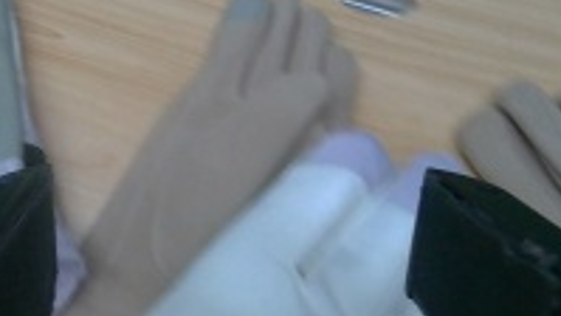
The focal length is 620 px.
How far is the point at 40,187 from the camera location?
3.46 inches

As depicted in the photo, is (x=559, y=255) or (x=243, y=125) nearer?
(x=559, y=255)

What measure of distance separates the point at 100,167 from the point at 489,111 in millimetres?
169

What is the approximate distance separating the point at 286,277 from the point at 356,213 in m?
0.036

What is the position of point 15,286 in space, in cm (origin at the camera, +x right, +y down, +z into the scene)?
(-3.4, 1.7, 7.5)

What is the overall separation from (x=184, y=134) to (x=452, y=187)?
7.14 inches

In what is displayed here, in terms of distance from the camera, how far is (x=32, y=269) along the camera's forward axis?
0.269 feet

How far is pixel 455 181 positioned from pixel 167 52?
0.778ft

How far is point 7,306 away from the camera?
71 millimetres

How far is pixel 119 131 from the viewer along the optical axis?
278 mm

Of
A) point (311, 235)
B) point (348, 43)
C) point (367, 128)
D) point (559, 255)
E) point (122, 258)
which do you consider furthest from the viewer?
point (348, 43)

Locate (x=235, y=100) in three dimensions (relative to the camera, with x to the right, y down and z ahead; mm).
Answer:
(-20, -25, 266)

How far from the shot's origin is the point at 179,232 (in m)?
0.244

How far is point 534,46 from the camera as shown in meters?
0.321

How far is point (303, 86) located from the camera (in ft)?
0.853

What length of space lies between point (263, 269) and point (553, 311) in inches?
4.78

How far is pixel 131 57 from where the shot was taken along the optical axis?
0.309m

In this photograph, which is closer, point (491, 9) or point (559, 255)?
point (559, 255)

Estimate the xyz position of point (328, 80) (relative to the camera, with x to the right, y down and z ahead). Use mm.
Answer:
(20, -35, 290)

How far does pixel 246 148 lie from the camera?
0.810 feet

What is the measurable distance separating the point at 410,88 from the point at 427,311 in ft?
0.696

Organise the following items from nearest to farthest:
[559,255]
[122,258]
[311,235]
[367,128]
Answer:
[559,255]
[311,235]
[122,258]
[367,128]

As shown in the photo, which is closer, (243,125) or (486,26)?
(243,125)
